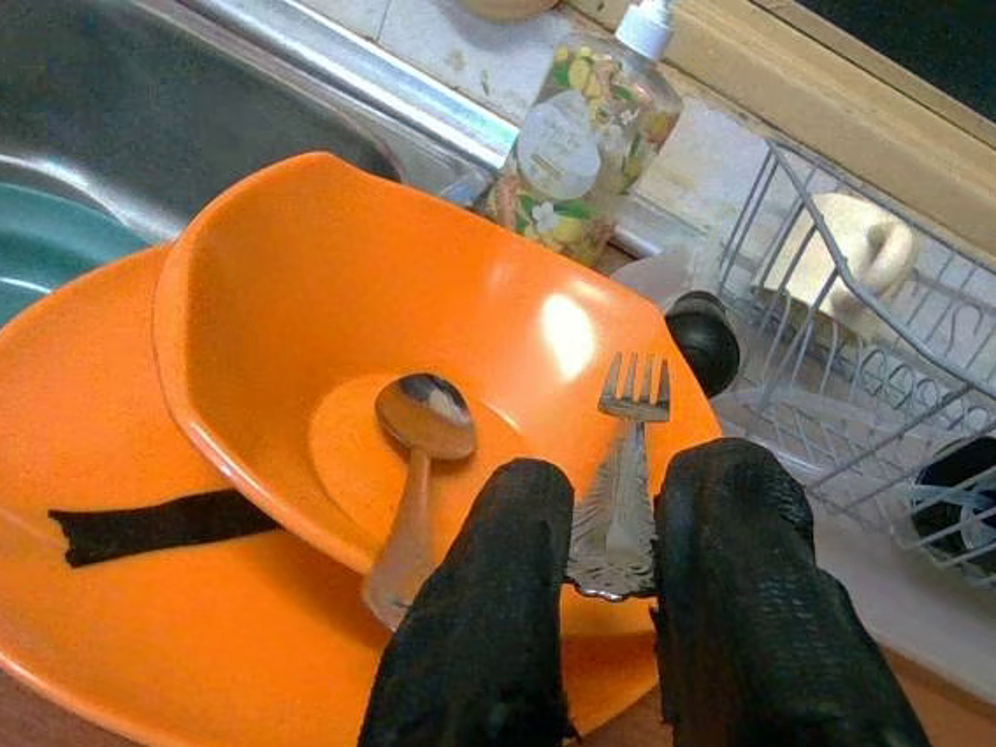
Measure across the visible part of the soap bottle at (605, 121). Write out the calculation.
Physical size ≈ 7.8 cm
Endpoints: (541, 90), (659, 147)
Apparent size = √((659 − 541)² + (147 − 90)²) = 131 px
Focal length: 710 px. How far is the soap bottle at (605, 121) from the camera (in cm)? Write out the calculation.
Distance = focal length × physical size ÷ apparent size = 710 × 7.8 ÷ 131 = 42.3 cm
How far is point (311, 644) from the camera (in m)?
0.187
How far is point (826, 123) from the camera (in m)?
0.504
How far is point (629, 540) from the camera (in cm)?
11.1
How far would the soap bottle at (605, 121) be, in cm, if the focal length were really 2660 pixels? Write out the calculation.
Distance = focal length × physical size ÷ apparent size = 2660 × 7.8 ÷ 131 = 158.4 cm
